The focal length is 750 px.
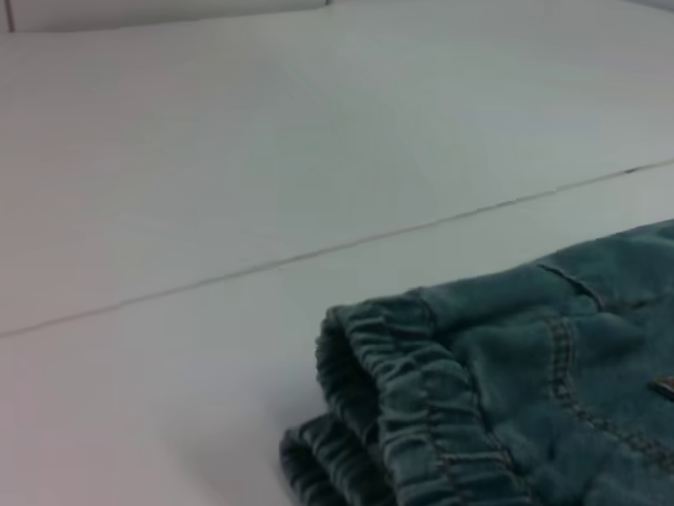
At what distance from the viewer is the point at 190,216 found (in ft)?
1.51

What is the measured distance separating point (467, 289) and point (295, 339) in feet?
0.31

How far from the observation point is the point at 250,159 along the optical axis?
542 mm

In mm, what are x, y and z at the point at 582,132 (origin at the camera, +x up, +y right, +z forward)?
(97, 198, 608)

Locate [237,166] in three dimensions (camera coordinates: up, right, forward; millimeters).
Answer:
(60, -70, 530)

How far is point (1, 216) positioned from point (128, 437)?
0.722 feet

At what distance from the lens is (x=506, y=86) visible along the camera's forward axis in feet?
2.34

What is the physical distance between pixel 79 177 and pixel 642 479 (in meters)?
0.39

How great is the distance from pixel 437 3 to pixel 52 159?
68.1 cm

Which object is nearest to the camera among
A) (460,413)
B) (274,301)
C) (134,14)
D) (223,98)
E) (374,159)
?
(460,413)

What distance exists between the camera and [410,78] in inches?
28.78

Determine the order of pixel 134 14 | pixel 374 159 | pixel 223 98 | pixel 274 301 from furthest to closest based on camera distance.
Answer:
pixel 134 14
pixel 223 98
pixel 374 159
pixel 274 301

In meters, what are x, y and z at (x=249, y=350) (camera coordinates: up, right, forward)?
(-0.044, -0.040, 0.344)

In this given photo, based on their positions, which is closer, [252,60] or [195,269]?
[195,269]

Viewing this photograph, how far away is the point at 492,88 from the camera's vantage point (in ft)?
2.31

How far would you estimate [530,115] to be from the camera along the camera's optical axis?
639 mm

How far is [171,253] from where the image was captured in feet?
1.38

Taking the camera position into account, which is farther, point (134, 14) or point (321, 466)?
point (134, 14)

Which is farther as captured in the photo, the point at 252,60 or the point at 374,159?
the point at 252,60

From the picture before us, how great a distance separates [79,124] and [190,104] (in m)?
0.09

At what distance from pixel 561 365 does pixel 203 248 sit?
215 mm

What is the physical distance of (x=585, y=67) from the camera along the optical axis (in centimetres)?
77.8

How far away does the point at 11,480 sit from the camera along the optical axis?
27.6 cm
